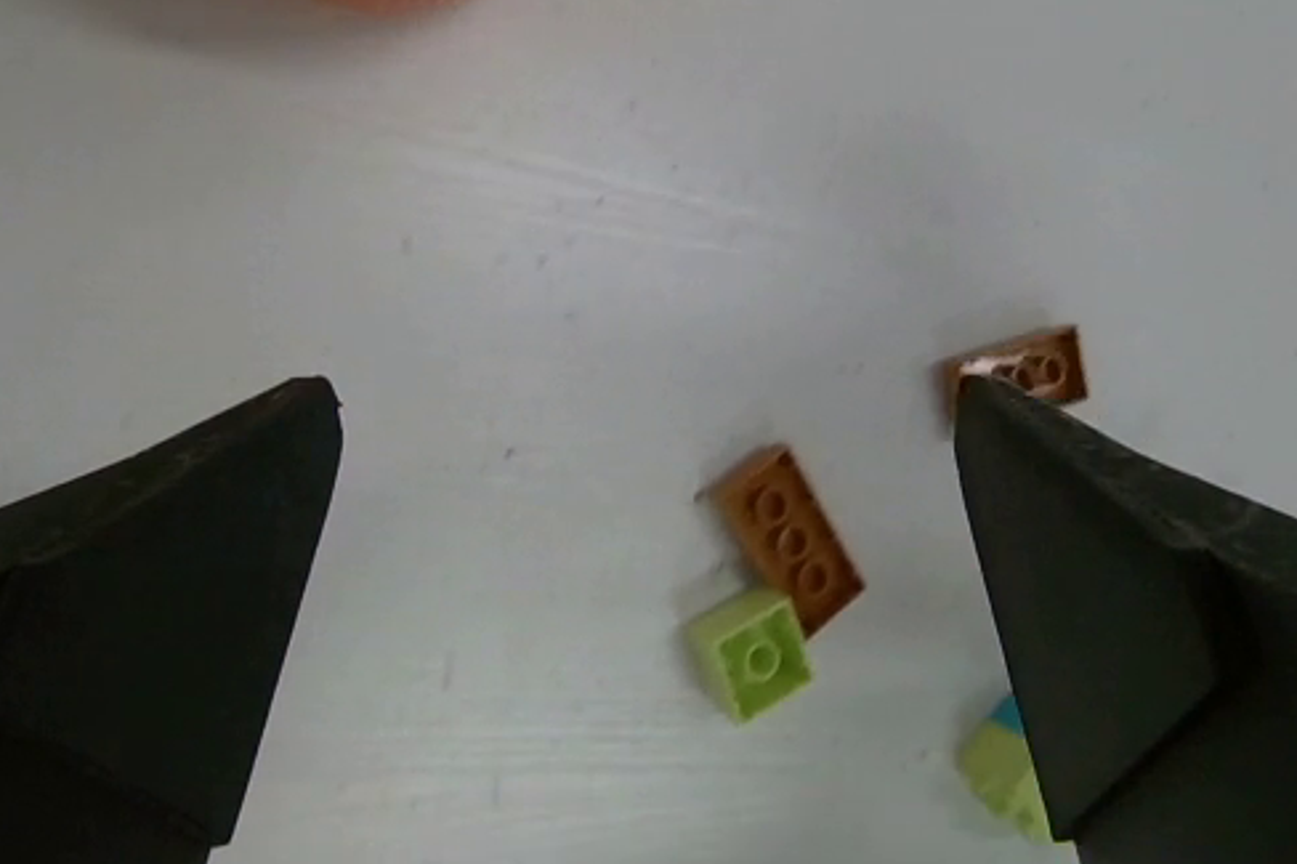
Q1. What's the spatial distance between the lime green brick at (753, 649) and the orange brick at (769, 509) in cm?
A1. 4.8 centimetres

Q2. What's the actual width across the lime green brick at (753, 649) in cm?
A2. 3.6 centimetres

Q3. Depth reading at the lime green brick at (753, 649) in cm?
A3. 34.6 centimetres

